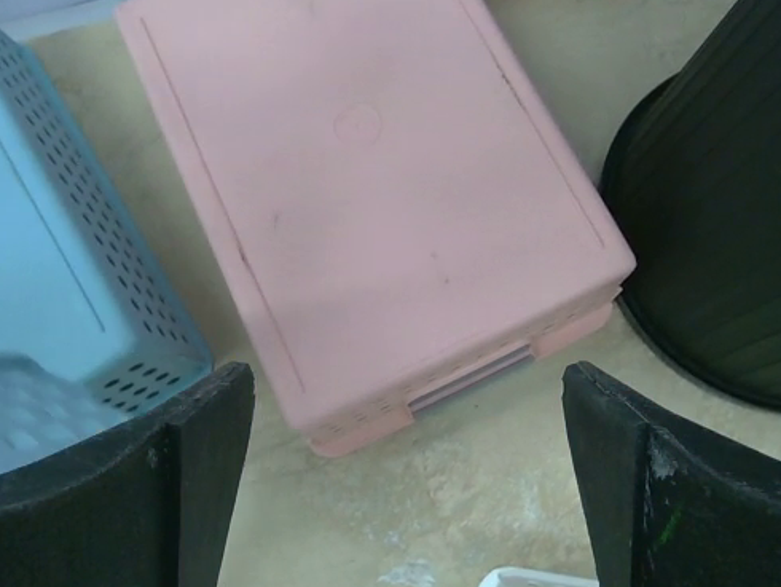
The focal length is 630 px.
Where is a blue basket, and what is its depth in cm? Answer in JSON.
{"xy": [21, 254], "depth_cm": 32.0}
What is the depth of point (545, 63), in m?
0.427
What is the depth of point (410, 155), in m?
0.324
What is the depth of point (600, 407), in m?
0.123
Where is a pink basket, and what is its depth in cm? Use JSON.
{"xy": [413, 236], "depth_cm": 31.5}
